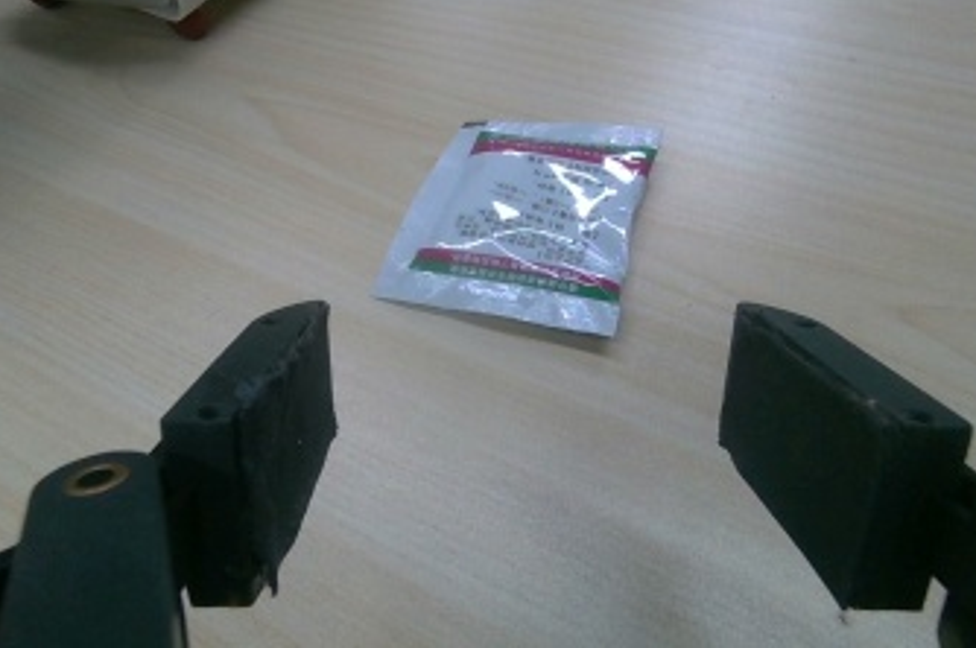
- Is the white packet located at [509, 243] more than 30 millimeters wide, edge to edge? Reply YES or NO.
= YES
- What's the depth of the white packet located at [509, 243] in this frame? [mm] Number only.
= 179
